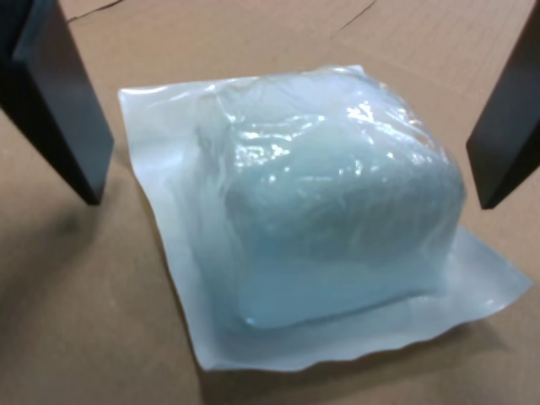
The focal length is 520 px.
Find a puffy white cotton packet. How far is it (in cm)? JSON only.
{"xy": [305, 196], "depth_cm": 9.1}
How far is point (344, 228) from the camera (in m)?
0.092
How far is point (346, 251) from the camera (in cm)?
9.4
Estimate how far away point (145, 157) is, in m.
0.131
